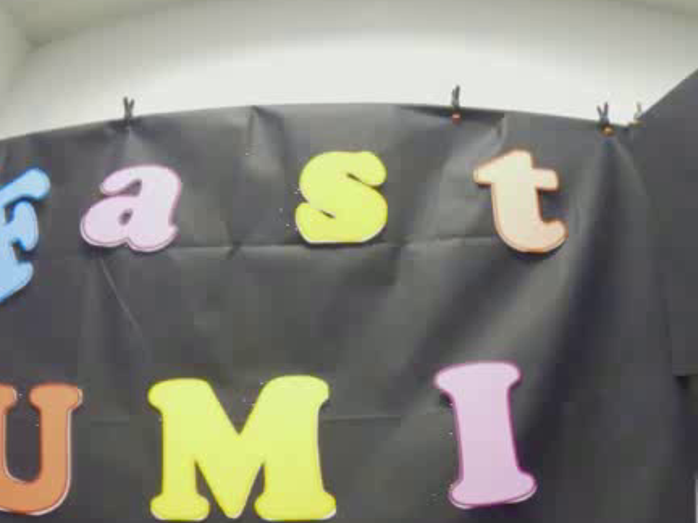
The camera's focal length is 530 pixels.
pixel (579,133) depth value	113.5 centimetres
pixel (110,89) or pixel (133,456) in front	pixel (133,456)
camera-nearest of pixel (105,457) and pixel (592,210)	pixel (105,457)
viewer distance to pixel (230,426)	89.4 centimetres
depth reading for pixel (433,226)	103.5 centimetres
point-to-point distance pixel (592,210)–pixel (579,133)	26.8 centimetres
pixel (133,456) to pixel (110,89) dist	125.3 centimetres
